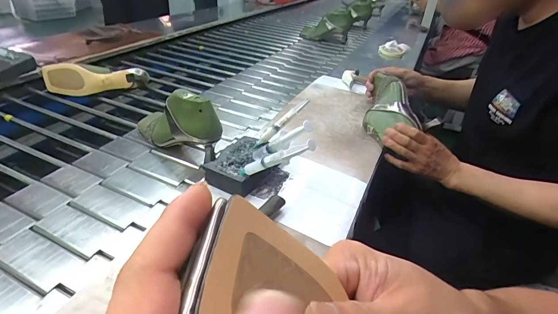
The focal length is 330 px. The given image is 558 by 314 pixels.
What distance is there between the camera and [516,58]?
0.665m

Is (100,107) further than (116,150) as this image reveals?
Yes

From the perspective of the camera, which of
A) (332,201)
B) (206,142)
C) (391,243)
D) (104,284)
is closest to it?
(104,284)

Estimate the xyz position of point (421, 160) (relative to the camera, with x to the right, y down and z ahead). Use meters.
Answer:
(0.288, 0.007, 0.673)

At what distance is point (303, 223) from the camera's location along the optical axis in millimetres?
504

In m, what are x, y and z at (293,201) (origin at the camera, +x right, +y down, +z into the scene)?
(0.023, 0.070, 0.528)

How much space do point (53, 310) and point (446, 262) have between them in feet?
2.511

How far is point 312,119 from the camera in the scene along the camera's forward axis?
0.778 meters

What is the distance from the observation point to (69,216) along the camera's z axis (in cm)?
53.8

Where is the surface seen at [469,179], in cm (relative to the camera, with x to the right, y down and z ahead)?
(37.7, 4.5, 65.9)

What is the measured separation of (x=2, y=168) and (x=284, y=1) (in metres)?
2.340

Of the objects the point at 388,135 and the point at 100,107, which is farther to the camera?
the point at 100,107

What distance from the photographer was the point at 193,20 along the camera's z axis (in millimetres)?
2315

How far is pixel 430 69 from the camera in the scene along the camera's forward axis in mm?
2181

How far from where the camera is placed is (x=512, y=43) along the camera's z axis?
0.674 meters

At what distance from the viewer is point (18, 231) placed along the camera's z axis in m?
0.507

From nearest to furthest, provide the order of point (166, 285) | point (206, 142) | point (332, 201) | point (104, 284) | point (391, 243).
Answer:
point (166, 285)
point (104, 284)
point (332, 201)
point (206, 142)
point (391, 243)

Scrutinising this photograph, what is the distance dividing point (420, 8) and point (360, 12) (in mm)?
749

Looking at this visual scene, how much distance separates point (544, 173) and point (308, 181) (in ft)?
1.395

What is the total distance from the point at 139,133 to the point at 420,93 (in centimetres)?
71.6

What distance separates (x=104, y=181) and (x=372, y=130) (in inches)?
21.56

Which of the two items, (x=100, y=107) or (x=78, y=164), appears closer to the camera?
(x=78, y=164)

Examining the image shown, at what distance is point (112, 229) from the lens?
20.67 inches
